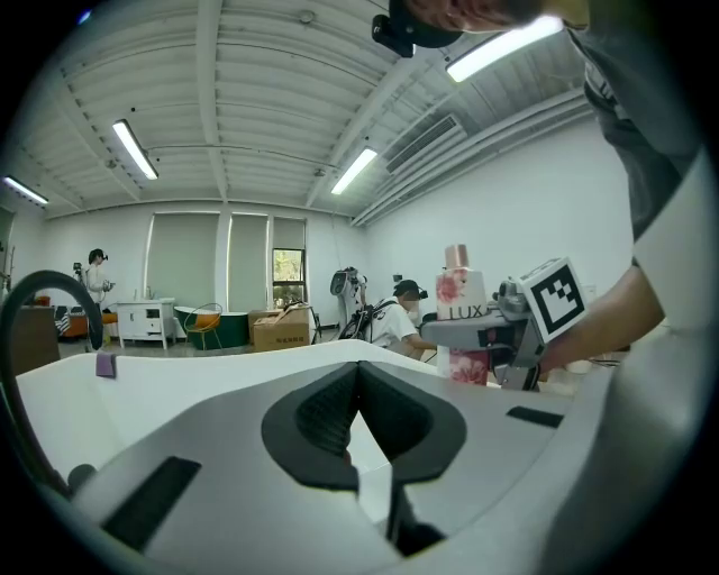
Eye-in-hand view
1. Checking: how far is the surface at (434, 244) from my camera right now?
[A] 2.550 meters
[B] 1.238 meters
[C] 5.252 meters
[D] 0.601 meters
A
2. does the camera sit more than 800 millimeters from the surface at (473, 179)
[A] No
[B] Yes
B
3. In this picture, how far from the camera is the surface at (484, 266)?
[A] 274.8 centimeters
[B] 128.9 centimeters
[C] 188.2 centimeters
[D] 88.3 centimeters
C
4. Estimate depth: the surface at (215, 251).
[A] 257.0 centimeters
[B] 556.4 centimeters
A
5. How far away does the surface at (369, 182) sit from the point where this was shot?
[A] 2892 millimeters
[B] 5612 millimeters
A
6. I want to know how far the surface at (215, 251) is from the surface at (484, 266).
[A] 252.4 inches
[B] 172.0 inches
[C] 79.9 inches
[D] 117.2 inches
B
